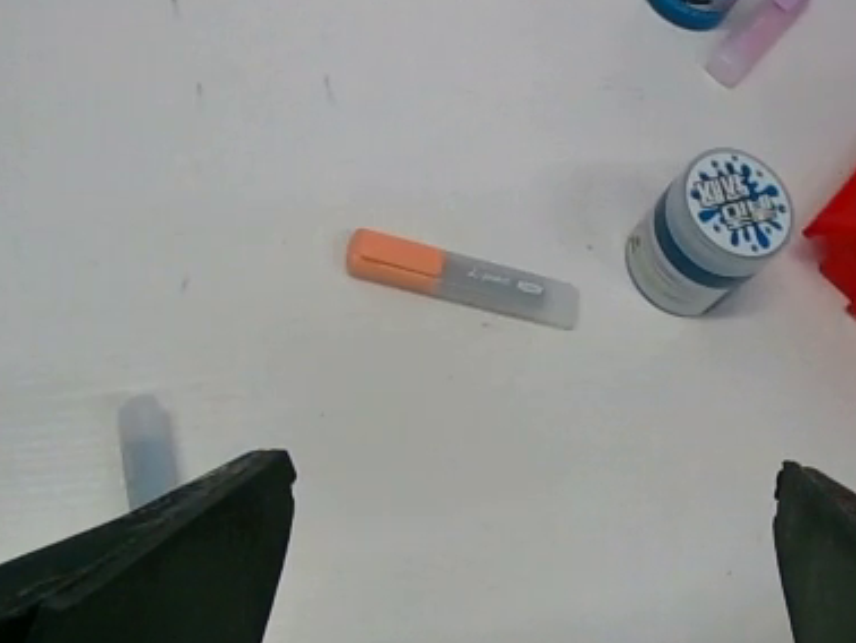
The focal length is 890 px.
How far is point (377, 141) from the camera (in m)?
0.464
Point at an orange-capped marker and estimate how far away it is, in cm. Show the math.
Position in the image: (386, 259)
Edges: (349, 249), (577, 311)
Apparent span = sqrt((577 - 349)**2 + (311 - 249)**2) = 236 px
Real span ~ 11.8 cm
Distance = focal length * real span / apparent span = 890 * 11.8 / 236 = 44.5 cm
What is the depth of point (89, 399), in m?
0.376
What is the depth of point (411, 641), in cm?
38.6
